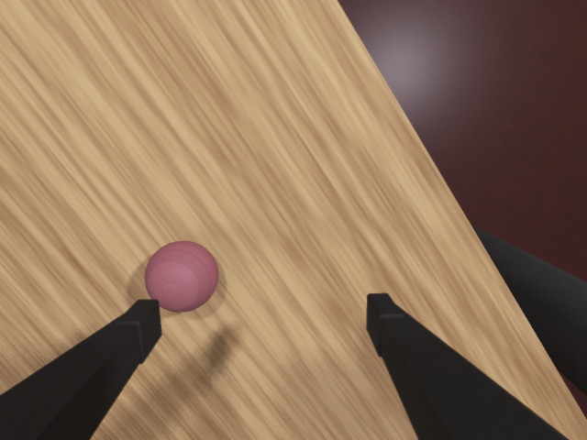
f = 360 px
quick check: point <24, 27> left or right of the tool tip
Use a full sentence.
For alignment with point <24, 27>, the direction of travel is left.
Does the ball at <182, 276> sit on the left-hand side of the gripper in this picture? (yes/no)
Yes
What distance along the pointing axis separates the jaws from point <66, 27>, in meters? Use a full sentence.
Counting only the direction the gripper points, point <66, 27> is ahead of the jaw tips by 0.100m.
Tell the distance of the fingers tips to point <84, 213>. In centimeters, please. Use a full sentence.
Point <84, 213> sits 16.1cm from the gripper's fingertips.
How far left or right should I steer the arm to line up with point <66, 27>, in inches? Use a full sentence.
The lateral move that lines the hand up with point <66, 27> is 4.7in to the left.
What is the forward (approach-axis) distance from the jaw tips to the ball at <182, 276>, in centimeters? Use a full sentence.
Depth-wise, along the approach, the ball at <182, 276> lies in front of the fingers by 5.9cm.
